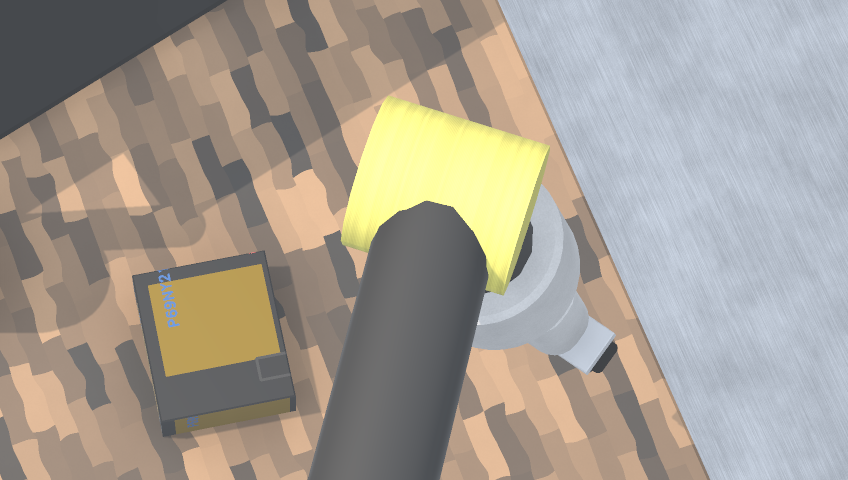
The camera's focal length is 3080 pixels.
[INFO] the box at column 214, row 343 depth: 1.63 meters
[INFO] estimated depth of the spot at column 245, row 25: 1.72 meters
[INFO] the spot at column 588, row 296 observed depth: 1.68 meters
